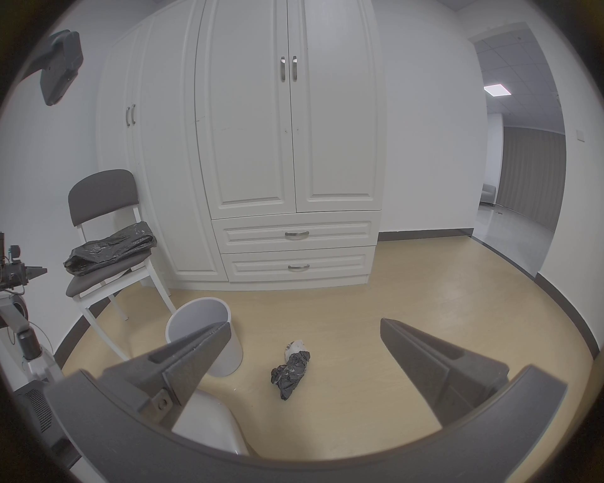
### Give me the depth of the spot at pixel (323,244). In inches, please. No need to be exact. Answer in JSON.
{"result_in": 31}

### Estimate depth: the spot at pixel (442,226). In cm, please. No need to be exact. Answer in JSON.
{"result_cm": 135}

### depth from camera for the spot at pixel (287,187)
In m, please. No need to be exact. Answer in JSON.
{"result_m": 0.66}

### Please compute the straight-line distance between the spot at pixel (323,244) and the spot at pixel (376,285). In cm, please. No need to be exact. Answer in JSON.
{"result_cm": 43}

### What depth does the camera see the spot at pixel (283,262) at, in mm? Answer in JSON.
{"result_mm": 815}

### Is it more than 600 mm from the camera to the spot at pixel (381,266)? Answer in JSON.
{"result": true}

